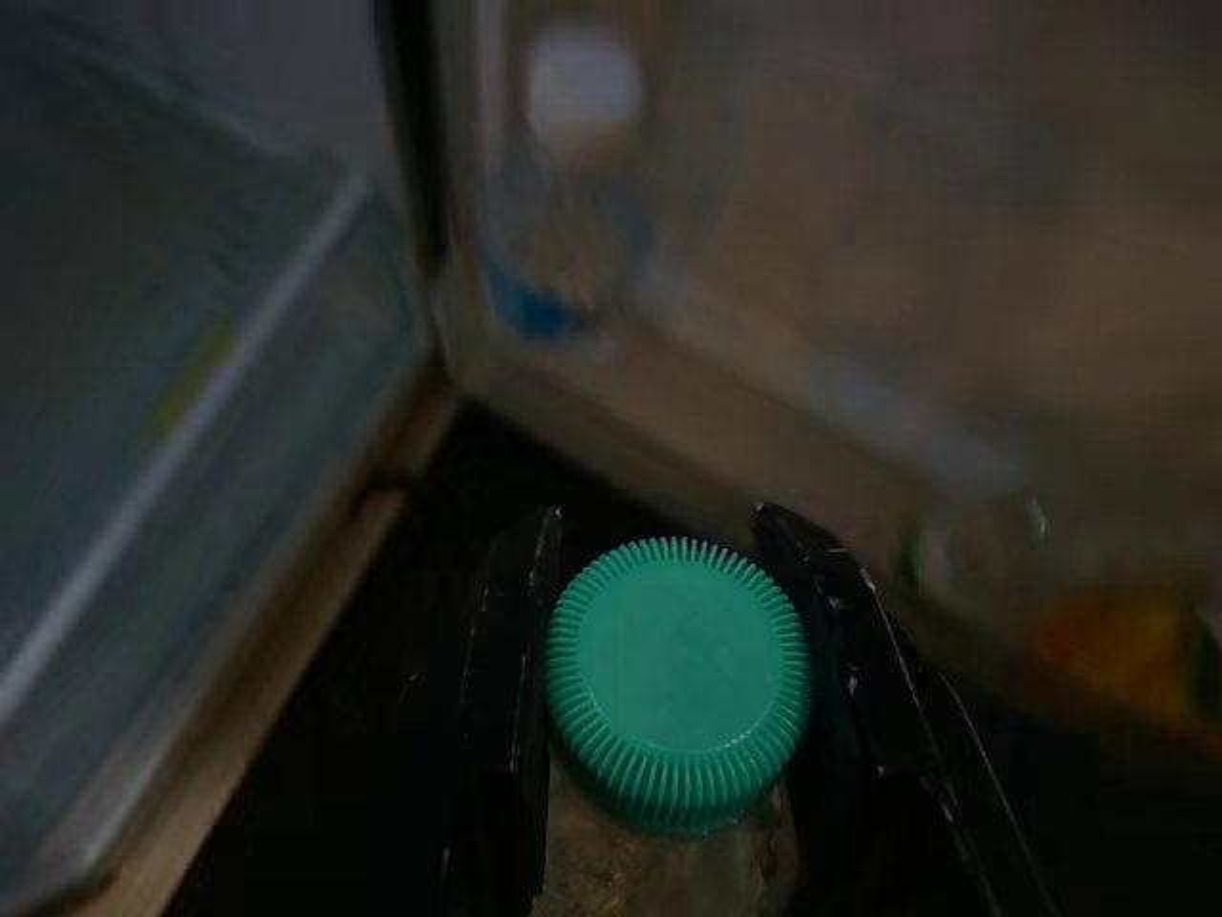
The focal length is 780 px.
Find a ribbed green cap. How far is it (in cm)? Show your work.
Location: (678, 681)
Edges: (678, 537), (678, 833)
Apparent size = 833 - 537 = 296 px
Real size ~ 3.1 cm
Distance from the camera = focal length * real size / apparent size = 780 * 3.1 / 296 = 8.2 cm
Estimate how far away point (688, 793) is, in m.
0.073
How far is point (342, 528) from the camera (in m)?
0.657
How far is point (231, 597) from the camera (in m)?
0.548
